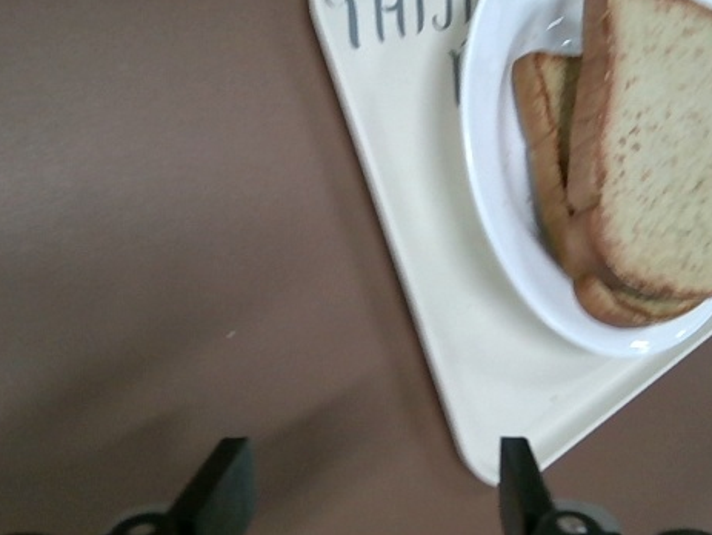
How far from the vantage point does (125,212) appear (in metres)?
0.217

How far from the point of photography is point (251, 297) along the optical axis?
0.237m

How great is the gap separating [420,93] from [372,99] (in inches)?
1.01

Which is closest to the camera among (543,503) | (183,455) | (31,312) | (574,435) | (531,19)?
(543,503)

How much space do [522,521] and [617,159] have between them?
17.8cm

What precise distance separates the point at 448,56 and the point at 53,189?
176 mm

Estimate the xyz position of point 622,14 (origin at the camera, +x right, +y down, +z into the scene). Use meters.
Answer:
(0.116, -0.110, 0.243)

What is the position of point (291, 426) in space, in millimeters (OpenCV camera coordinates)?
(-25, 64, 246)

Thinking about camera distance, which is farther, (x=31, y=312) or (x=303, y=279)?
(x=303, y=279)

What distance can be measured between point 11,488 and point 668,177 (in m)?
0.278

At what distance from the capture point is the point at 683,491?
355 mm

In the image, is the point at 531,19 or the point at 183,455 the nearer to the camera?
the point at 183,455

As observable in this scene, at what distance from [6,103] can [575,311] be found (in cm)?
24.2

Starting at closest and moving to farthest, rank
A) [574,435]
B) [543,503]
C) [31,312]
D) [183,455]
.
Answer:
1. [543,503]
2. [31,312]
3. [183,455]
4. [574,435]

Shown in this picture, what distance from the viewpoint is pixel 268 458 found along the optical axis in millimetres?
243

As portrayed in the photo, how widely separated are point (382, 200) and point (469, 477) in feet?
0.459

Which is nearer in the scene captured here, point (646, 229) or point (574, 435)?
point (646, 229)

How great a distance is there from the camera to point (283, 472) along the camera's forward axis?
245 millimetres

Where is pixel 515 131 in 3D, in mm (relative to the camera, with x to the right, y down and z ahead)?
(79, -68, 287)

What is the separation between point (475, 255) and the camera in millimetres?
286

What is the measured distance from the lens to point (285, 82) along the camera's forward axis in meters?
0.242

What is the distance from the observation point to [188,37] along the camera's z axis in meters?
0.225

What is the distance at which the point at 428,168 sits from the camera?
27.2cm
